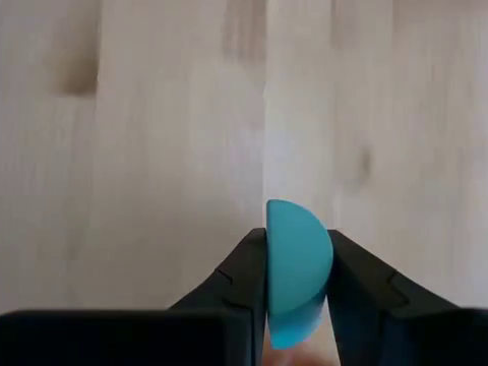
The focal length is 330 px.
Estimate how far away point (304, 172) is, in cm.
20.7
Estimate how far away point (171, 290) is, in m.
0.179
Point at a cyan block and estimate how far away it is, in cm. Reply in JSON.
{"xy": [297, 270], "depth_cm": 8.5}
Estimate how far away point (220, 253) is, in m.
0.188
